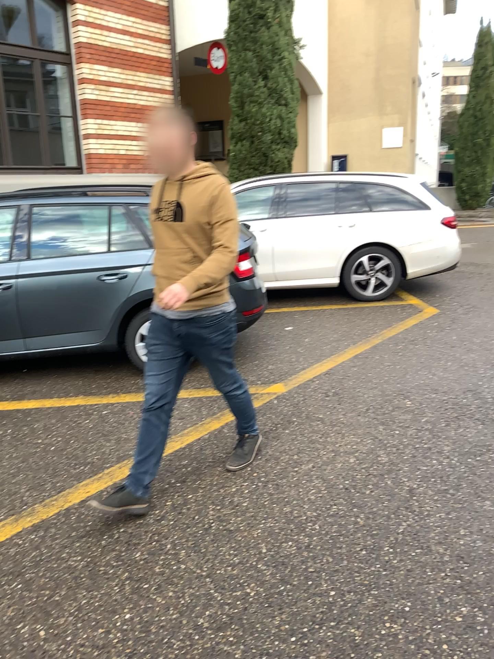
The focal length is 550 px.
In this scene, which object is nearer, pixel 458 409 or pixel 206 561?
pixel 206 561

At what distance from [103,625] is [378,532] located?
47.8 inches

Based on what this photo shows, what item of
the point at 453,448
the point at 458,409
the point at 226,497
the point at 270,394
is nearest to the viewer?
the point at 226,497

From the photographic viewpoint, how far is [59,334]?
4.23m

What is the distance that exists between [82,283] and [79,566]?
2329 millimetres

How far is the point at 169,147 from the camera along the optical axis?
2.44 m

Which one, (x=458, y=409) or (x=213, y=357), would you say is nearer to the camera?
(x=213, y=357)

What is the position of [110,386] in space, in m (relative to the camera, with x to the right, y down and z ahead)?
(-1.05, 0.49, 4.24)

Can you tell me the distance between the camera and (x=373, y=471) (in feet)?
9.65

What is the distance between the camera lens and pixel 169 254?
252cm

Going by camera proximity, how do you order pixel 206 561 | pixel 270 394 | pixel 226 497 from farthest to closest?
pixel 270 394
pixel 226 497
pixel 206 561

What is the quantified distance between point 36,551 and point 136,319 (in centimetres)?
214

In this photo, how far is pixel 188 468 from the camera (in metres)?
3.02

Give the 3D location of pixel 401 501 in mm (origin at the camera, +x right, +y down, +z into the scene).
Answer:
(757, 875, 2664)

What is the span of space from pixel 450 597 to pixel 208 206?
6.09 ft

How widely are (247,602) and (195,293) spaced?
1.27 m

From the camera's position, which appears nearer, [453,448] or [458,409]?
[453,448]

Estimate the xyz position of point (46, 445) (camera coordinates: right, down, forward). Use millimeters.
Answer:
(-1212, 747, 3322)

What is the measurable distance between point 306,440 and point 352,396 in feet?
2.37

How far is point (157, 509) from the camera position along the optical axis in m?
2.66

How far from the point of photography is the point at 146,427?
2.63m

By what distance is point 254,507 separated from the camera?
2.67 m

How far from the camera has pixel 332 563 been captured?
2277 mm
